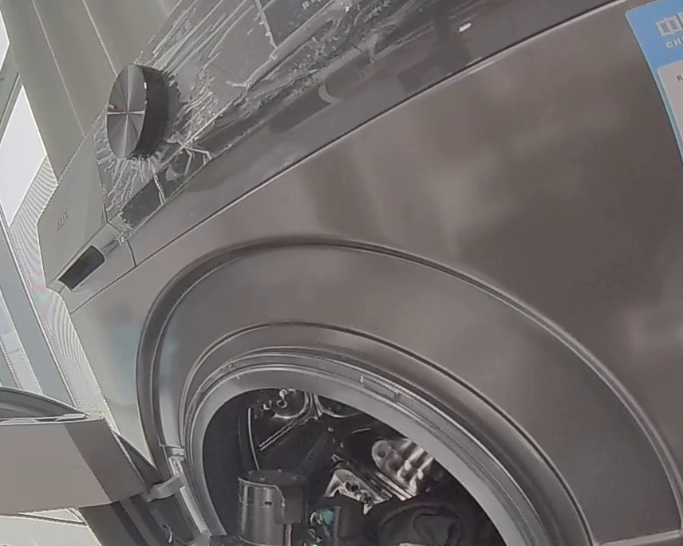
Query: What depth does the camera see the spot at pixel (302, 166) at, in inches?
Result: 7.4
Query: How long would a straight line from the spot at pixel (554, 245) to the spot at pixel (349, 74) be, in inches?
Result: 3.8
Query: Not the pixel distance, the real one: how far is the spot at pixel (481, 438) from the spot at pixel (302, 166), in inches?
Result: 5.8
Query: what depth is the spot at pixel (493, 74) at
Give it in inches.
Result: 5.5
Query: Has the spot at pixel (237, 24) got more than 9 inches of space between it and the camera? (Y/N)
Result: N
